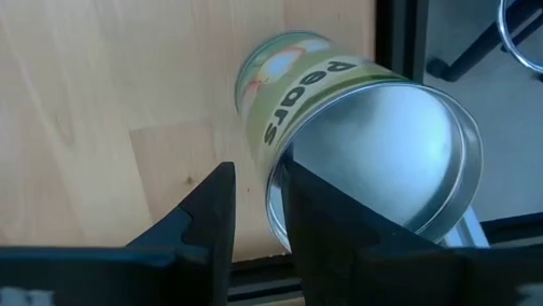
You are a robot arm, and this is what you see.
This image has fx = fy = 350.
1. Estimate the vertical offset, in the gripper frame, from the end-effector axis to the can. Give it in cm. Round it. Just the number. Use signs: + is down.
-1
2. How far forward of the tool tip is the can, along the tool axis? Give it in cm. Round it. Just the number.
1
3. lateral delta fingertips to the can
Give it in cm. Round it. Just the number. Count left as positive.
-4
